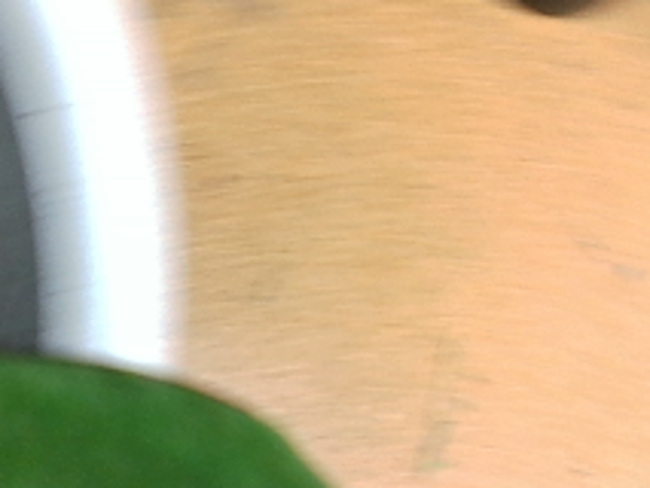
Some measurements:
What's the 3D distance pixel (160, 211) to pixel (358, 135)?
(A) 0.18 m (B) 0.75 m (C) 0.09 m (D) 0.37 m
C

What's the 3D distance pixel (611, 83) to pixel (556, 123)?
(A) 0.02 m (B) 0.08 m (C) 0.04 m
C

What's the 3D distance pixel (334, 105) to pixel (425, 4)?
(A) 0.11 m (B) 0.07 m (C) 0.04 m (D) 0.19 m
B

Checking: how far is pixel (376, 337) from my camera right now?
(A) 0.38 m (B) 0.61 m (C) 0.23 m
A

